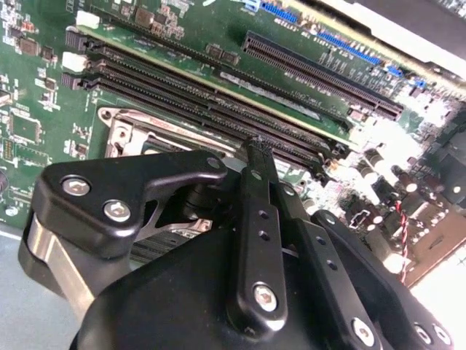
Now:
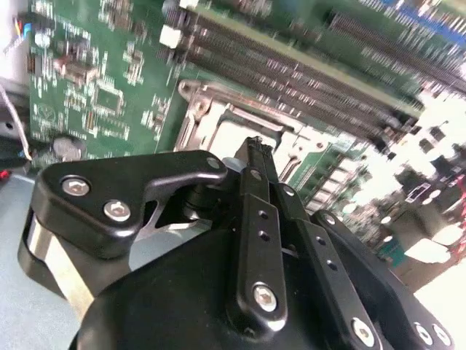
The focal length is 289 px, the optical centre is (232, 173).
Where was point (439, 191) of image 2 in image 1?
[381, 217]
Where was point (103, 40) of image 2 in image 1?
[12, 64]
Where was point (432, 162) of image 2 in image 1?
[373, 186]
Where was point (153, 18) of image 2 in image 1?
[60, 42]
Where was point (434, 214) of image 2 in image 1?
[381, 240]
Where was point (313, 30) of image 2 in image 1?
[230, 53]
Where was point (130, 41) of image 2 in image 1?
[41, 66]
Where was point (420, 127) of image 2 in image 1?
[353, 152]
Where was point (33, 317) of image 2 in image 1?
out of view
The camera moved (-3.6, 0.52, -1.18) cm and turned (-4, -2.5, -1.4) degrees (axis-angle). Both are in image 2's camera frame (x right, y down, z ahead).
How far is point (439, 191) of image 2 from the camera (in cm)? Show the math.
In image 1: (381, 217)
Lens distortion: small
With the camera's turn undone = (381, 217) rotated by (4, 2.5, 1.4) degrees = (395, 201)
Shift in x = 395 − 439 = -44 px
Pixels from centre = 395 − 232 = 163 px
Depth = (focal length × move right − pixels from centre × move ahead) ÷ shift = (289 × (-3.6) − 163 × (-1.18)) ÷ (-44) = (-1040.4 − (-192.34)) ÷ (-44) = -848.06 ÷ (-44) = 19.3 cm
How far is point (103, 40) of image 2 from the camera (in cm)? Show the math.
In image 1: (12, 64)
Lens distortion: small
With the camera's turn undone = (12, 64) rotated by (4, 2.5, 1.4) degrees = (28, 39)
Shift in x = 28 − 103 = -75 px
Pixels from centre = 28 − 232 = -204 px
Depth = (focal length × move right − pixels from centre × move ahead) ÷ shift = (289 × (-3.6) − (-204) × (-1.18)) ÷ (-75) = (-1040.4 − 240.72) ÷ (-75) = -1281.12 ÷ (-75) = 17.1 cm
